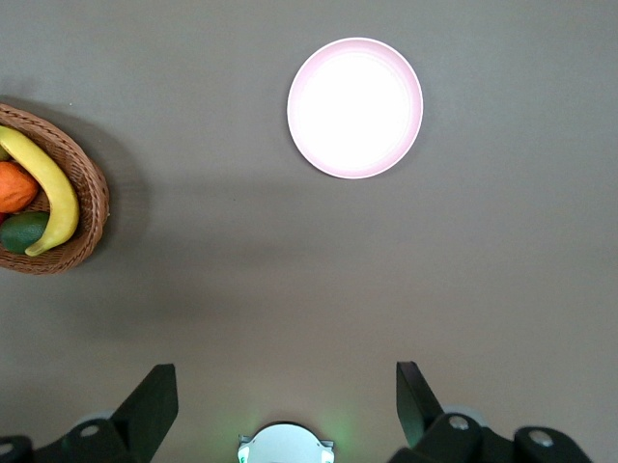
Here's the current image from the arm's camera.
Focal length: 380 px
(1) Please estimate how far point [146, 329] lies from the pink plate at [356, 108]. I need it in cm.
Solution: 52.6 centimeters.
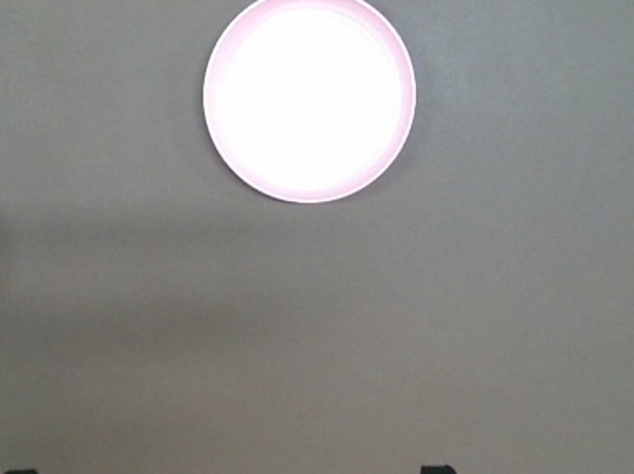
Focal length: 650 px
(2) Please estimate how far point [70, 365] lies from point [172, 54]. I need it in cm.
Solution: 33.3 centimeters.
